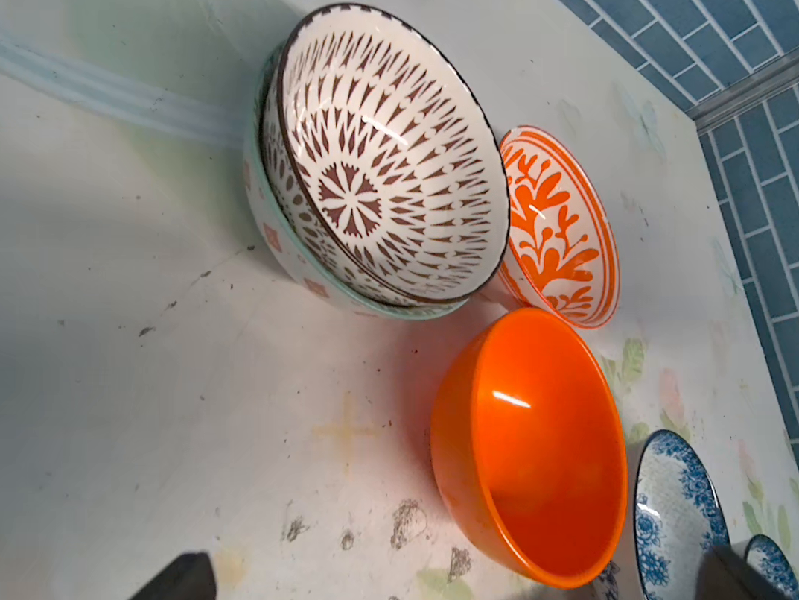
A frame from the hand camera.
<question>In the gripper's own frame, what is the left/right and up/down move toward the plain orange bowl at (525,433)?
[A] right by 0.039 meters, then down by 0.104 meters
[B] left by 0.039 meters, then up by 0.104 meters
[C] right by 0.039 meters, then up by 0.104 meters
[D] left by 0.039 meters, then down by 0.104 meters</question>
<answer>[A] right by 0.039 meters, then down by 0.104 meters</answer>
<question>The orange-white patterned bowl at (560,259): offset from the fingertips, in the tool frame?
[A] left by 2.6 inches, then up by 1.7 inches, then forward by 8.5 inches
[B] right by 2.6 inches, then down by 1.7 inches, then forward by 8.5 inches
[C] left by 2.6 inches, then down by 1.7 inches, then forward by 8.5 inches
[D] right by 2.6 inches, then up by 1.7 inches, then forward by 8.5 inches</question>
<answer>[B] right by 2.6 inches, then down by 1.7 inches, then forward by 8.5 inches</answer>
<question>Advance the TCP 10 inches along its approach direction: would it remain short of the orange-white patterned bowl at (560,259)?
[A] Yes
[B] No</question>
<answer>[B] No</answer>
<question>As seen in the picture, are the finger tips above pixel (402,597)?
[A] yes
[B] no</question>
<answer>[A] yes</answer>
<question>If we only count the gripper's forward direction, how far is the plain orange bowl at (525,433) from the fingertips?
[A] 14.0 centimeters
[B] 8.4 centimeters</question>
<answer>[A] 14.0 centimeters</answer>
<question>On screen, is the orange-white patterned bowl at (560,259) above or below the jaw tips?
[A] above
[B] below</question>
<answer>[A] above</answer>
